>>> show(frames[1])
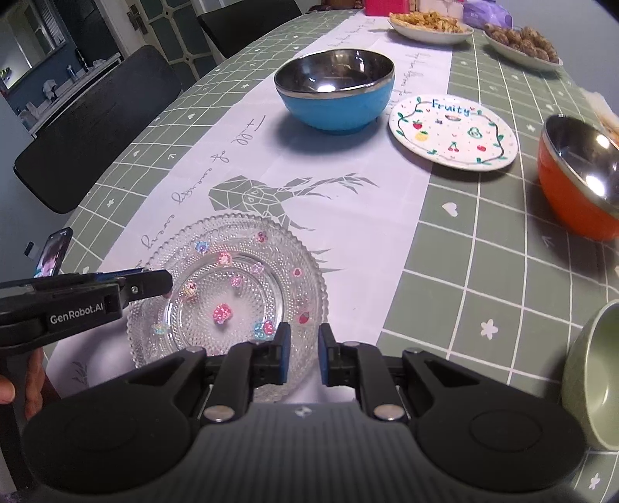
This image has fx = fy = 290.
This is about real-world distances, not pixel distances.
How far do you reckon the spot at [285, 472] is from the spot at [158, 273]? Approx. 17.1 cm.
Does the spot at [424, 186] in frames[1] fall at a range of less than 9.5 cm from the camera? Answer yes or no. No.
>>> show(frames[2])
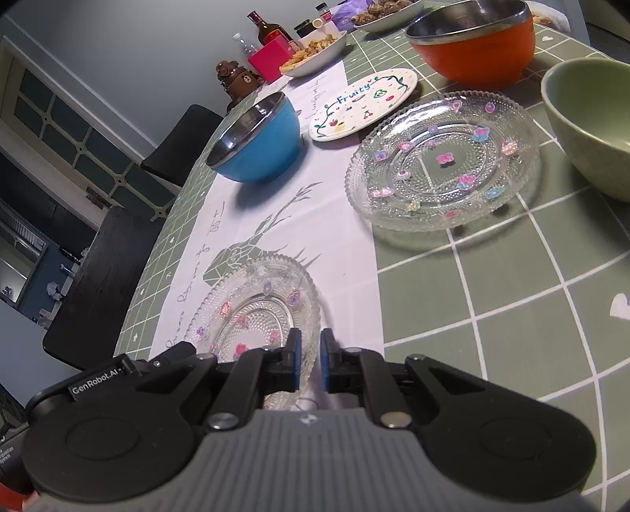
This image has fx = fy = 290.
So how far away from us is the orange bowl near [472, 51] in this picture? Approx. 15.2 cm.
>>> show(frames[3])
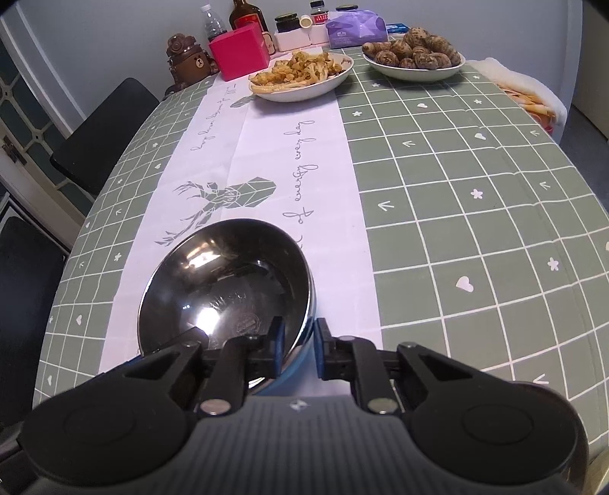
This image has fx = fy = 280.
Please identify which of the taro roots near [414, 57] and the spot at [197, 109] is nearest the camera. The taro roots near [414, 57].
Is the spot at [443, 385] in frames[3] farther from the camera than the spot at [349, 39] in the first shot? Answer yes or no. No.
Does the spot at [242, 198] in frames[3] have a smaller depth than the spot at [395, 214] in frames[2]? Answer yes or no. No.
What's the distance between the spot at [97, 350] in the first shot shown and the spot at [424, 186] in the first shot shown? Approx. 34.2 cm.
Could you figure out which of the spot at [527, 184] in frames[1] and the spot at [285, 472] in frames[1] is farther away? The spot at [527, 184] in frames[1].
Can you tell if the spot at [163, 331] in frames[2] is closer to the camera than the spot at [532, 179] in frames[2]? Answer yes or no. No.
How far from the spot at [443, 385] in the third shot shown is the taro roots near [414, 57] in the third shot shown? Approx. 47.8 cm.
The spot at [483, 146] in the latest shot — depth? Approx. 27.5 cm.
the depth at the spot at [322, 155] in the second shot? Approx. 30.4 cm.
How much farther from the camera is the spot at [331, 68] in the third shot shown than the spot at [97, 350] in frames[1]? 20.3 cm.
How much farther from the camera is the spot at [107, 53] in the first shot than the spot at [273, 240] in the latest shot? 105.4 cm.
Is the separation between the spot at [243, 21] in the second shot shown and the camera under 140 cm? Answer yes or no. Yes.
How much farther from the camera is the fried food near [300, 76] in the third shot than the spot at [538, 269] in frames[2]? 29.4 cm.
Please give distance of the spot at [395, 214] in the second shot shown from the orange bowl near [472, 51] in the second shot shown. Approx. 14.7 cm.
